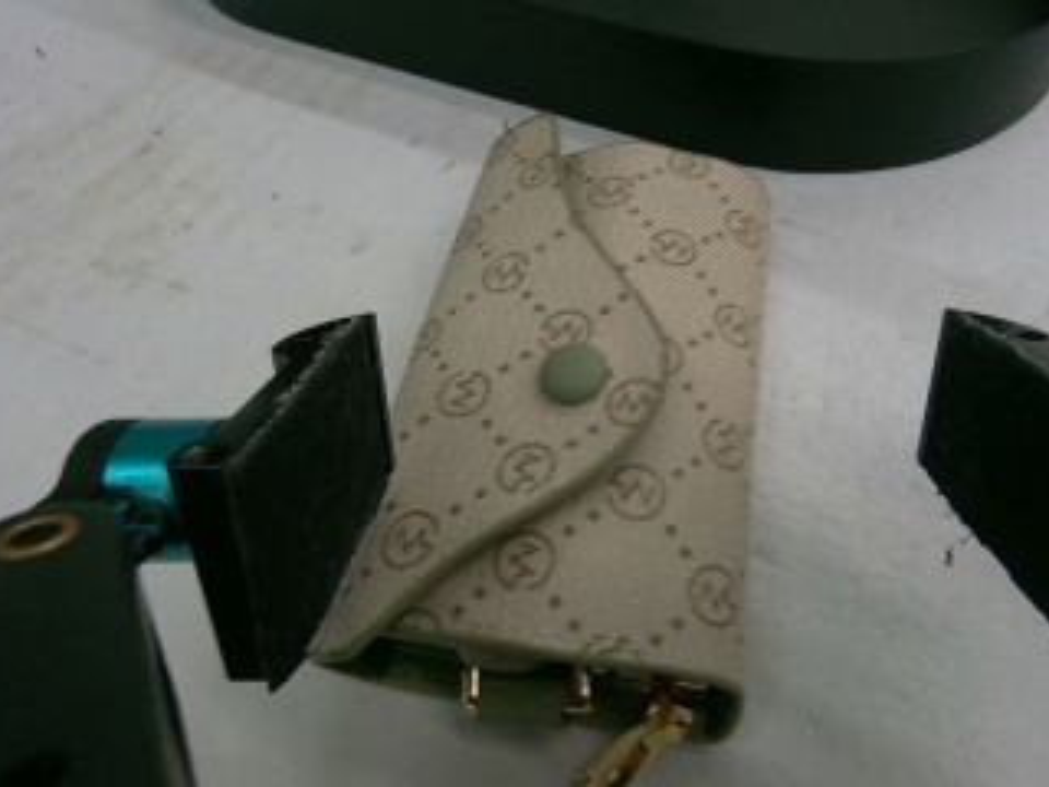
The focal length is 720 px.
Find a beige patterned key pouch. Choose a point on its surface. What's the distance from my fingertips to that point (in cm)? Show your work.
Where the fingertips would meet: at (655, 434), depth ~ 11.2 cm
Beige patterned key pouch: at (539, 598), depth ~ 9.7 cm
Forward = object depth - fingertip depth = 9.7 - 11.2 = -1.5 cm
Right of the fingertips ~ -1.7 cm
Down from the fingertips ~ 2.1 cm
Straight-line distance = sqrt(forward**2 + right**2 + down**2) = sqrt((-1.5)**2 + (-1.7)**2 + 2.1**2) = 3.1 cm
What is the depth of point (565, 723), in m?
0.099
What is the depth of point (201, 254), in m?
0.168
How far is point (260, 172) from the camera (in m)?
0.182
